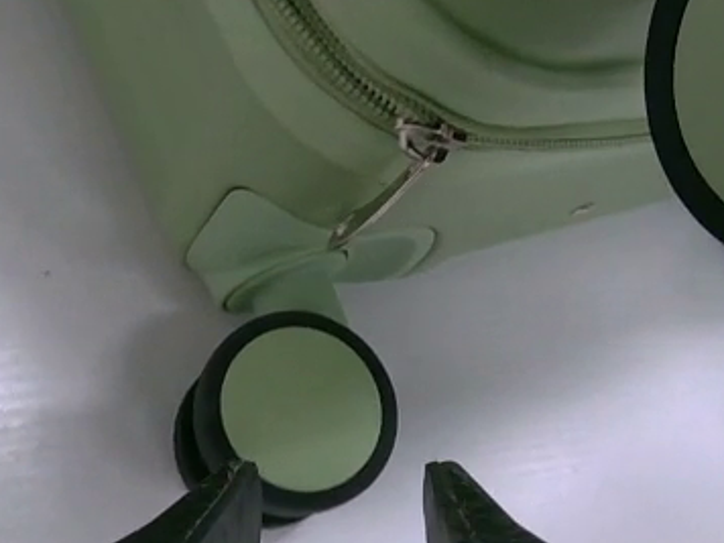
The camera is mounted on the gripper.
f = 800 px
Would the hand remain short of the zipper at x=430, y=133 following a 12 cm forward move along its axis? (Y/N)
N
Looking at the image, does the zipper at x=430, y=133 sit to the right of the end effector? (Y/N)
Y
